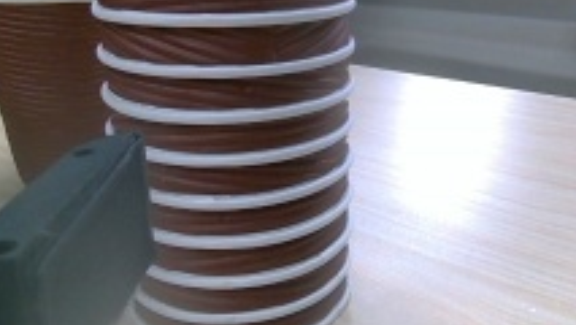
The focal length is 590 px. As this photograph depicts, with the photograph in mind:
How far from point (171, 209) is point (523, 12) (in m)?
1.455

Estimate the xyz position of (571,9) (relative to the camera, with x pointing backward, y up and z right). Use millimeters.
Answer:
(-1357, 370, 690)

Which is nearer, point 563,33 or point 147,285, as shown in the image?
point 147,285

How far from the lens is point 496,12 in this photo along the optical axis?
4.846ft

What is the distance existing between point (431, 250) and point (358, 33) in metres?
1.572

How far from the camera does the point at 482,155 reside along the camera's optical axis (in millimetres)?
372

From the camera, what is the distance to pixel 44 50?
0.281m

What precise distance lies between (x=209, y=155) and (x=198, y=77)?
24mm

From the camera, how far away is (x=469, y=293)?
23.3 centimetres

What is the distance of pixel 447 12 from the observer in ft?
5.133

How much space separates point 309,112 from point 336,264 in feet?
0.206

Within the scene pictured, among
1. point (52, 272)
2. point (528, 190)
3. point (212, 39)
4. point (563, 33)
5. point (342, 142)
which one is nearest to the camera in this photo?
point (52, 272)

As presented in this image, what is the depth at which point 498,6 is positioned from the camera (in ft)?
4.822

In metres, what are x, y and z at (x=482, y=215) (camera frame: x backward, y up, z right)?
(-0.295, -0.027, 0.099)

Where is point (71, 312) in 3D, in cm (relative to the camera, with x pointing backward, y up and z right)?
(-7.8, -1.9, -2.7)

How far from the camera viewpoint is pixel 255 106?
175mm

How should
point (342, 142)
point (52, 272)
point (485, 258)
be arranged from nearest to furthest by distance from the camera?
point (52, 272) → point (342, 142) → point (485, 258)

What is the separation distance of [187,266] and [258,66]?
0.069 metres

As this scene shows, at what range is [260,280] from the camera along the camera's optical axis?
19.3cm

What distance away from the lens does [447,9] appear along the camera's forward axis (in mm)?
1561

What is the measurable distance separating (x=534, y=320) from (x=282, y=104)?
12.5cm

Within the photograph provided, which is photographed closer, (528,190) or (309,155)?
(309,155)
